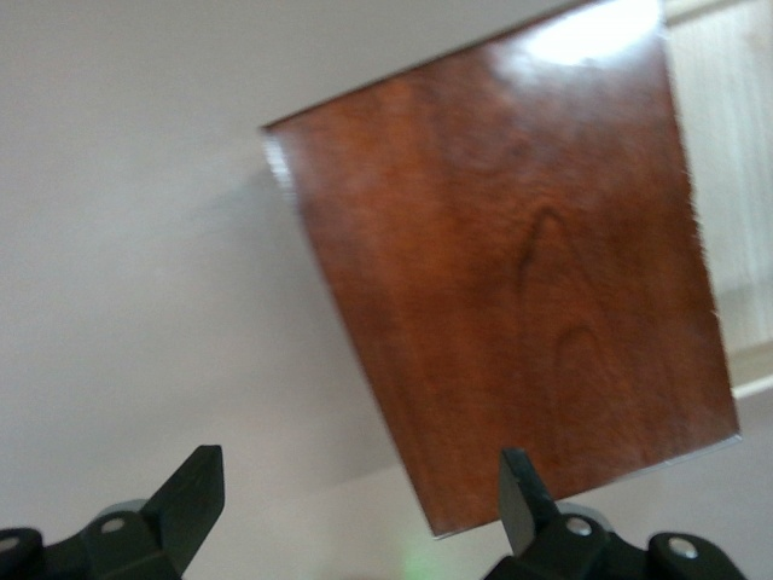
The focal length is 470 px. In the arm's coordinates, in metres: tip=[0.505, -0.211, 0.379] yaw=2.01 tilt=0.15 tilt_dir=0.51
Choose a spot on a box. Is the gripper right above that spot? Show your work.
Box: at (519, 254)
Going straight down, the gripper lands at: (373, 325)
Error right in the picture ≈ 0.103 m
Error up in the picture ≈ 0.049 m
Picture right, in the arm's axes = (cos(yaw), sin(yaw)) = (cos(2.01), sin(2.01)) = (-0.425, 0.905)
Picture up, in the arm's axes = (-sin(yaw), cos(yaw)) = (-0.905, -0.425)
Move = error right × picture right + error up × picture up = 0.103 × (-0.425, 0.905) + 0.049 × (-0.905, -0.425) = (-0.088, 0.072) m
New position = tip + move = (0.505, -0.211) + (-0.088, 0.072) = (0.417, -0.139) m
Length of the move = √((-0.088)² + 0.072²) = 0.114 m
Lined up (within 0.02 m)? 0.114 ≥ 0.02, so no
